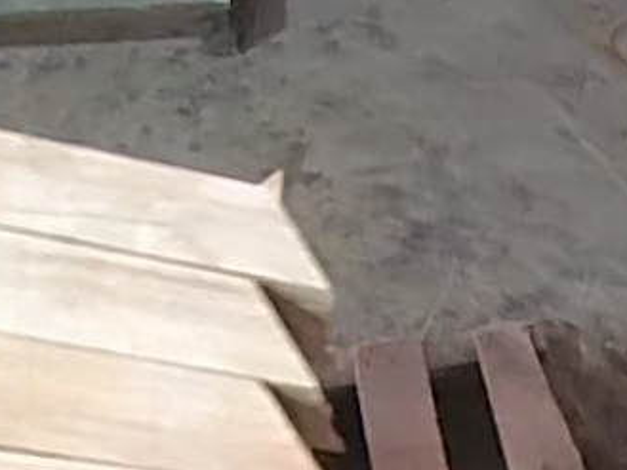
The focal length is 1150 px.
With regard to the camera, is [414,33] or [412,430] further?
[414,33]

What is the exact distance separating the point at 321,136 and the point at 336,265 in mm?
181

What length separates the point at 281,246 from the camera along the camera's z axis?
2.039 feet

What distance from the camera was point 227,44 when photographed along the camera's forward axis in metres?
1.477

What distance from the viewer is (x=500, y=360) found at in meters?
1.192

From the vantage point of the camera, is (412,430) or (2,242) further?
(412,430)

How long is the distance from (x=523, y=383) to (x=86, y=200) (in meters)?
0.655

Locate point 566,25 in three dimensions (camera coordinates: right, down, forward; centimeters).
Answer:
(33.2, -27.4, 150.8)

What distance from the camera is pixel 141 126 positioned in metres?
1.409

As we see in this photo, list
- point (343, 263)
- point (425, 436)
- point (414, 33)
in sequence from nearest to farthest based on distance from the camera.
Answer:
1. point (425, 436)
2. point (343, 263)
3. point (414, 33)

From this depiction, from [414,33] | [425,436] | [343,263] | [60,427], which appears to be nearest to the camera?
[60,427]

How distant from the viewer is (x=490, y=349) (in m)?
1.212

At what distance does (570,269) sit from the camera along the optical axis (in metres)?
1.362

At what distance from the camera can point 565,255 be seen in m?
1.374

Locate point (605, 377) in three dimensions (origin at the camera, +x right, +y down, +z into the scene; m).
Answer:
(0.330, 0.162, 1.305)

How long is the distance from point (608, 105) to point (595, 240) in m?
0.186

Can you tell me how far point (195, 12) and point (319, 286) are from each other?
2.858 ft

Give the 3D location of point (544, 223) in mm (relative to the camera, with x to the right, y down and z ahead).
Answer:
(280, -14, 1400)

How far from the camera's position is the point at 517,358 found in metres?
1.206

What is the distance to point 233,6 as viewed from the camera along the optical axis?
1.464 meters

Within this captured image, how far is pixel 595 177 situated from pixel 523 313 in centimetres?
20.4

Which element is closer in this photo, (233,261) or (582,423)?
(233,261)

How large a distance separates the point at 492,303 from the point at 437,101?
0.917 feet
